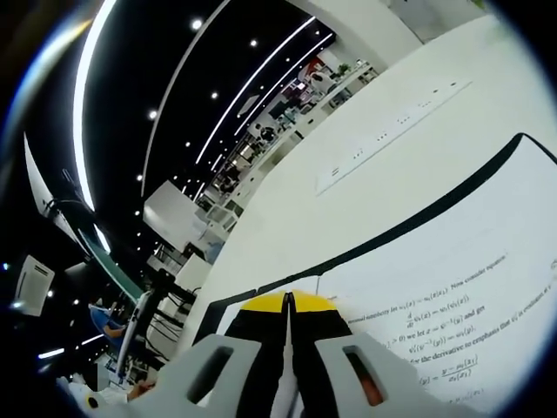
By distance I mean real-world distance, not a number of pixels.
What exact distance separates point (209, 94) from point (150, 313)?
14.568 ft

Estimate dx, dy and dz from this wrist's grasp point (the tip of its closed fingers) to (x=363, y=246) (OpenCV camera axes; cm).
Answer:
(5.8, -3.6, 1.0)

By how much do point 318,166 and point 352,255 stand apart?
0.277 metres

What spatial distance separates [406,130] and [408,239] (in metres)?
0.172

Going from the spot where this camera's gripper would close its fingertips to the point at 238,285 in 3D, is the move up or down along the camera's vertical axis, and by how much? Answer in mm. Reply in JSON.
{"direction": "down", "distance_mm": 61}

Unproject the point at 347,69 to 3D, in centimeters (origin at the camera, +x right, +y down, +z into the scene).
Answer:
(169.9, -393.6, 367.5)

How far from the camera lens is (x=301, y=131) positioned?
6.612 feet

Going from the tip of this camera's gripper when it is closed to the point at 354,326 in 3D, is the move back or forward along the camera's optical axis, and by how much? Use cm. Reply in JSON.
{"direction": "back", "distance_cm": 3.8}

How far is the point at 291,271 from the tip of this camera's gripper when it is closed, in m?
0.074

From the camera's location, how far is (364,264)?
0.117 m

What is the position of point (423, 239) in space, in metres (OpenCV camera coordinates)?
(0.082, 0.016, 0.087)

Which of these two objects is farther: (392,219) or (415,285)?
(392,219)

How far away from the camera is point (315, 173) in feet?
1.176

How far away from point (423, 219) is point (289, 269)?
0.493ft

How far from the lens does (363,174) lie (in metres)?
0.210

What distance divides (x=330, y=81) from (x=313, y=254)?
14.185 ft

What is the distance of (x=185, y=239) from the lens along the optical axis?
3887mm

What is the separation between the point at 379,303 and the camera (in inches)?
3.38

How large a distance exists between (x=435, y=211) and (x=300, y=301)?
0.348ft

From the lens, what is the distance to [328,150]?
0.398 metres

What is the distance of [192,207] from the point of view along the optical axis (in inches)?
167.52

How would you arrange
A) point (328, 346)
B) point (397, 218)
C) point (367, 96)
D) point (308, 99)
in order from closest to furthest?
1. point (328, 346)
2. point (397, 218)
3. point (367, 96)
4. point (308, 99)

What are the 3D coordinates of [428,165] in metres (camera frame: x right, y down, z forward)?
(0.128, -0.042, 0.124)

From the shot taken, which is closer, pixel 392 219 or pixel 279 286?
pixel 392 219

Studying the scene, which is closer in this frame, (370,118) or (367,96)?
(370,118)

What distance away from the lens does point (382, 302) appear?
85 mm

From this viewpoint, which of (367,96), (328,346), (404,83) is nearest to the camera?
(328,346)
